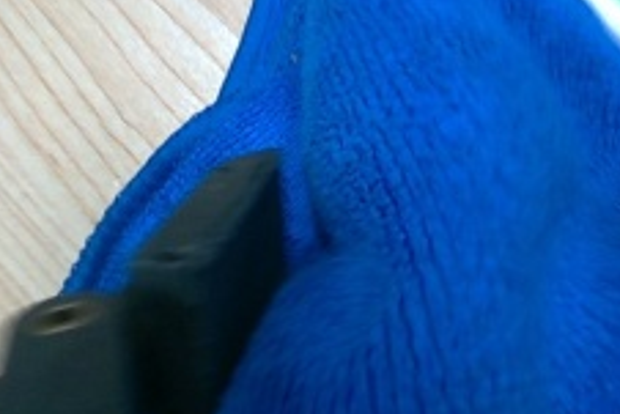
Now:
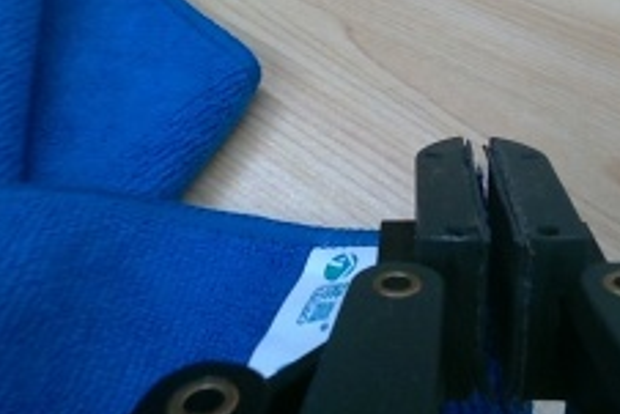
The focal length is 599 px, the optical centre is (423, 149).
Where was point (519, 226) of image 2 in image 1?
on the gripper
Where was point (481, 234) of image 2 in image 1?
on the gripper
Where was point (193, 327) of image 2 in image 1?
out of view
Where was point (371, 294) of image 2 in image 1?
on the gripper
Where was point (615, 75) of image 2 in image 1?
out of view
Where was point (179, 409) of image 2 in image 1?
on the gripper
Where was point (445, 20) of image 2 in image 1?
out of view
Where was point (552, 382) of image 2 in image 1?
on the gripper
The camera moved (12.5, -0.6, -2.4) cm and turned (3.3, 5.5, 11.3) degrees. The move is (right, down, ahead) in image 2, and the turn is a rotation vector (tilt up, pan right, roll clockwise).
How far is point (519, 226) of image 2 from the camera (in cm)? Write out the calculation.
Match in image 1: it moves with the camera, so can't triangulate
Depth by eye ≈ 7.9 cm
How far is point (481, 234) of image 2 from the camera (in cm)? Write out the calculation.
Match in image 1: it moves with the camera, so can't triangulate
Depth by eye ≈ 7.8 cm
